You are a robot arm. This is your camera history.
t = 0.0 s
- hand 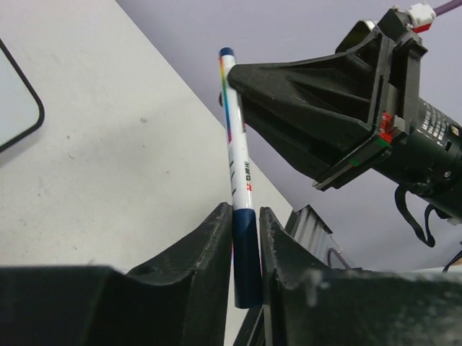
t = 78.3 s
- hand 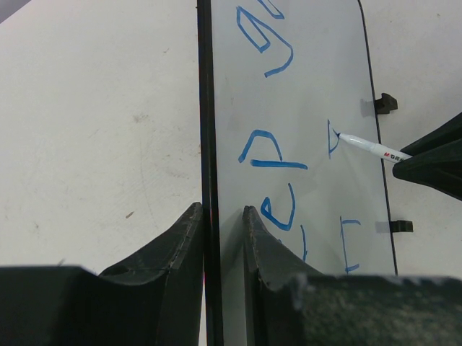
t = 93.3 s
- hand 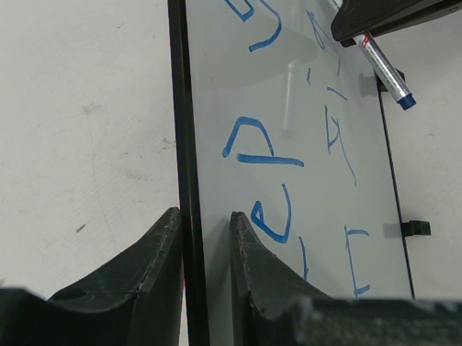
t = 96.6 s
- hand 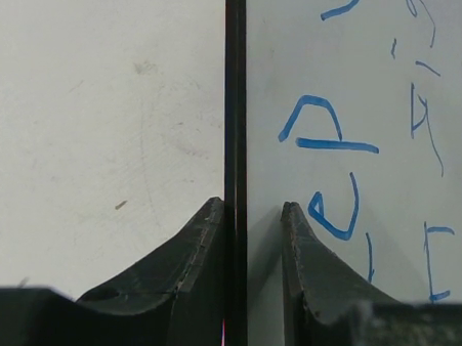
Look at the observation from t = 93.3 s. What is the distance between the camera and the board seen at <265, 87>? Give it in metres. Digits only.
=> 0.199
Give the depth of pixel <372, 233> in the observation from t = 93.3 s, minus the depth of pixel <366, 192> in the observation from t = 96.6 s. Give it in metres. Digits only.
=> 0.113
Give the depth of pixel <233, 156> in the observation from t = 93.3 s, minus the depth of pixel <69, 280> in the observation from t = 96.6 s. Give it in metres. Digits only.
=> -0.243
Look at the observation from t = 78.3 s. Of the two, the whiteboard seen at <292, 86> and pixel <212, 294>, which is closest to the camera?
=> pixel <212, 294>
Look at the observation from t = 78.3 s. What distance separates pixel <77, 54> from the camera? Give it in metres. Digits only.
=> 0.443
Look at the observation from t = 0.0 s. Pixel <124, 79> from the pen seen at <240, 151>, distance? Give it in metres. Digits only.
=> 0.448
